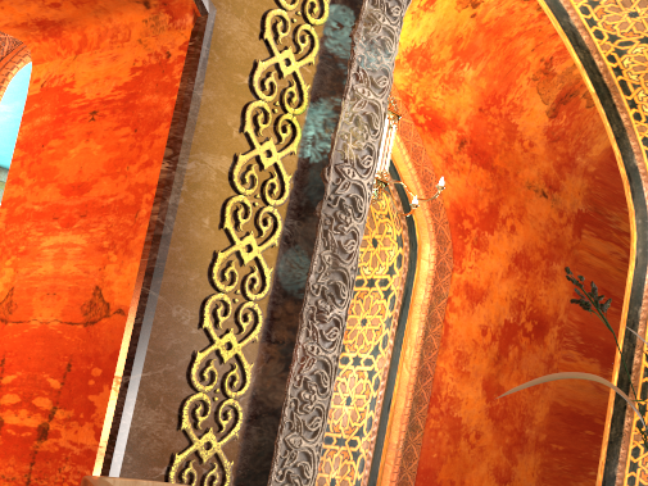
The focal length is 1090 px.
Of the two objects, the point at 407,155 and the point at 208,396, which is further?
the point at 407,155

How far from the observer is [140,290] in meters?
3.70

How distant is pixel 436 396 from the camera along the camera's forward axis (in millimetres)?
9141

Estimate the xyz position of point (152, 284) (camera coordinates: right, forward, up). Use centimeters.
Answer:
(-54, 370, -14)

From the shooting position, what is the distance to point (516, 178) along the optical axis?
988 cm

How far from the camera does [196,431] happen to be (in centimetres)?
378

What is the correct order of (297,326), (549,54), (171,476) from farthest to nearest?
1. (549,54)
2. (297,326)
3. (171,476)

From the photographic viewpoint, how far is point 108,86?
13.8 ft

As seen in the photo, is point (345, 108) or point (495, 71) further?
point (495, 71)

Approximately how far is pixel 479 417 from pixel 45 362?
6042 millimetres

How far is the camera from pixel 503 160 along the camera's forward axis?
9.77 metres

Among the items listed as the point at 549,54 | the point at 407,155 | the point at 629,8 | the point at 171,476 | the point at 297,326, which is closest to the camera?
the point at 171,476

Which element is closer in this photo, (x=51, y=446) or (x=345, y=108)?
(x=51, y=446)

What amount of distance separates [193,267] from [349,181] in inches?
26.7

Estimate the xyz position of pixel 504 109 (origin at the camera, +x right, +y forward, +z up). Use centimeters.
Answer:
(156, 964, 118)

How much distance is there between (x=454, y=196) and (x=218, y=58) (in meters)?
5.65

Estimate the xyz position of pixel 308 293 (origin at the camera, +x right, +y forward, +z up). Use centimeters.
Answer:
(-5, 399, -18)

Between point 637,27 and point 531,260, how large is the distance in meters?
3.72

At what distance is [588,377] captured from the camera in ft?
5.73

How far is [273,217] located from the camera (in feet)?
13.2

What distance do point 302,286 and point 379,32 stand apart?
3.26 feet

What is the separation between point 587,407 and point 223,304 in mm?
7425

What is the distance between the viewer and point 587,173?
10.5 meters
